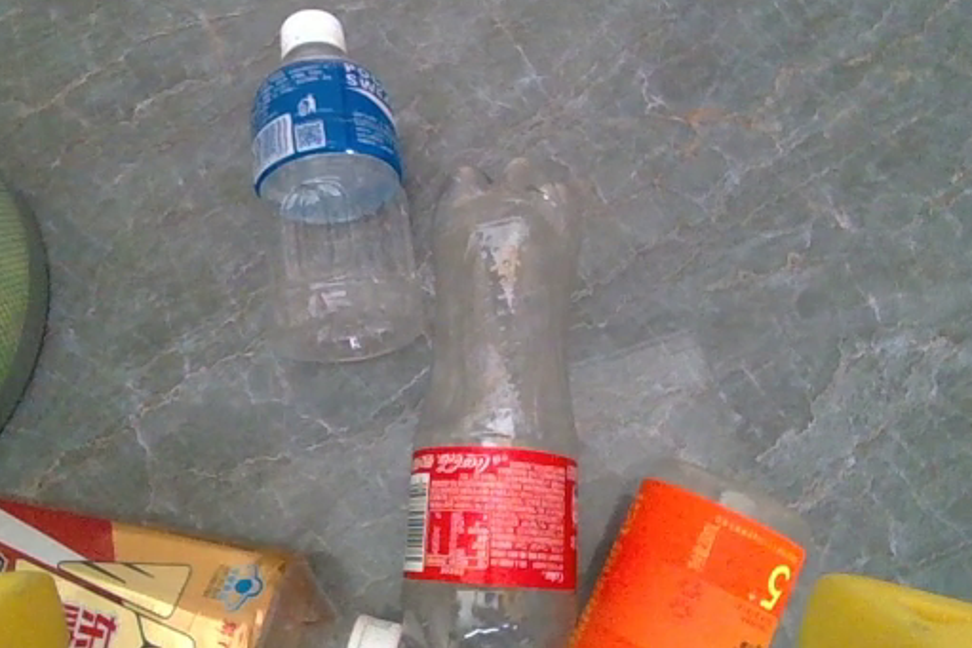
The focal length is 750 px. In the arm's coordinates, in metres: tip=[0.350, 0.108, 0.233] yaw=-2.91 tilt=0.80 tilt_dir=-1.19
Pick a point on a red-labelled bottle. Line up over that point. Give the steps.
Red-labelled bottle: pixel (493, 517)
Spot straight below the gripper: (504, 597)
Error right in the image: about -0.003 m
Error up in the image: about 0.025 m
Image right, in the arm's axes = (cos(yaw), sin(yaw)) = (cos(-2.91), sin(-2.91)) = (-0.973, -0.230)
Image up, in the arm's axes = (-sin(yaw), cos(yaw)) = (0.230, -0.973)
Move = error right * image right + error up * image up = -0.003 * (-0.973, -0.230) + 0.025 * (0.230, -0.973) = (0.009, -0.024) m
Goal = tip + move = (0.350, 0.108) + (0.009, -0.024) = (0.359, 0.084) m
Distance to move = sqrt(0.009^2 + (-0.024)^2) = 0.026 m
Lined up before moving (within 0.02 m)? 0.026 >= 0.02, so no
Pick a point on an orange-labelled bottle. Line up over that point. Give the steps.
Orange-labelled bottle: pixel (680, 624)
Spot straight below the gripper: (504, 597)
Error right in the image: about 0.054 m
Error up in the image: about -0.009 m
Image right, in the arm's axes = (cos(yaw), sin(yaw)) = (cos(-2.91), sin(-2.91)) = (-0.973, -0.230)
Image up, in the arm's axes = (-sin(yaw), cos(yaw)) = (0.230, -0.973)
Move = error right * image right + error up * image up = 0.054 * (-0.973, -0.230) + (-0.009) * (0.230, -0.973) = (-0.055, -0.004) m
Goal = tip + move = (0.350, 0.108) + (-0.055, -0.004) = (0.295, 0.104) m
Distance to move = sqrt((-0.055)^2 + (-0.004)^2) = 0.055 m
Lined up before moving (within 0.02 m)? 0.055 >= 0.02, so no
